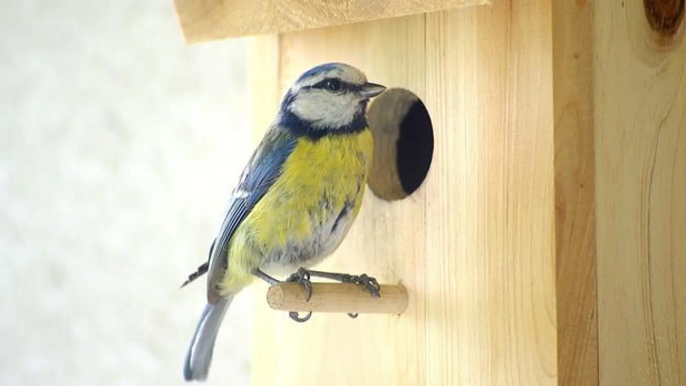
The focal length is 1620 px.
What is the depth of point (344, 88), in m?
0.512
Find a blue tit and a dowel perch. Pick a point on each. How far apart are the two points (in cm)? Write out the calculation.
Blue tit: at (291, 198), depth ≈ 50.1 cm
Dowel perch: at (338, 299), depth ≈ 48.5 cm
Gap across the image ≈ 3.4 cm
Depth gap = 50.1 - 48.5 = 1.6 cm
Distance = sqrt(gap across the image^2 + depth gap^2) = sqrt(3.4^2 + 1.6^2) = 3.8 cm
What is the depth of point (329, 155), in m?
0.506
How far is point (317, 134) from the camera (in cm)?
51.3
